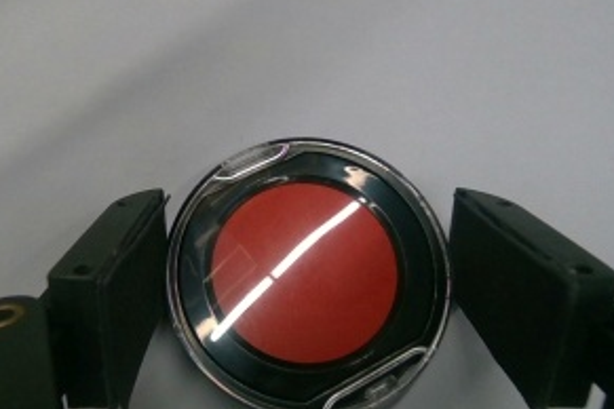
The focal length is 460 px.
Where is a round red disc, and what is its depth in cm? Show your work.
Location: (302, 277)
Edge pixels: (212, 274), (397, 274)
Size in pixels = 397 − 212 = 185 px
Real size ≈ 3.4 cm
Distance from the camera = focal length × real size / size in pixels = 460 × 3.4 / 185 = 8.5 cm
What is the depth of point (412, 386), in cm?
9.4
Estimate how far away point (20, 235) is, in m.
0.113
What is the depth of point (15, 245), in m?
0.112
